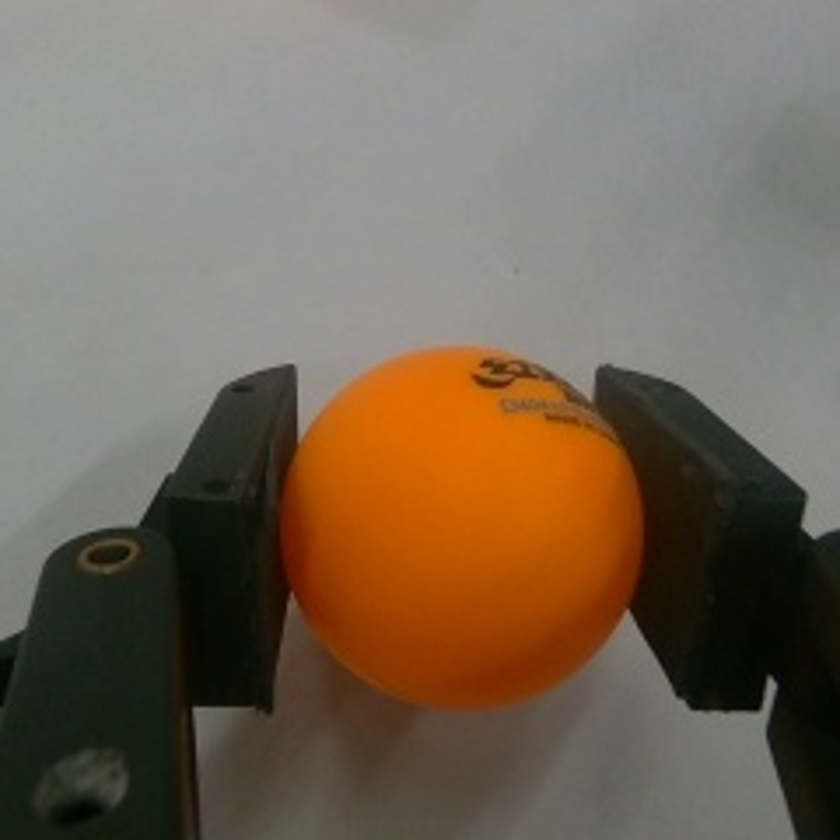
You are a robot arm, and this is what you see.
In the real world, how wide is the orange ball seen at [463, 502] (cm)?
My estimate is 3.9 cm.

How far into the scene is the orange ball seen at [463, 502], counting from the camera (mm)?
Maybe 75 mm.

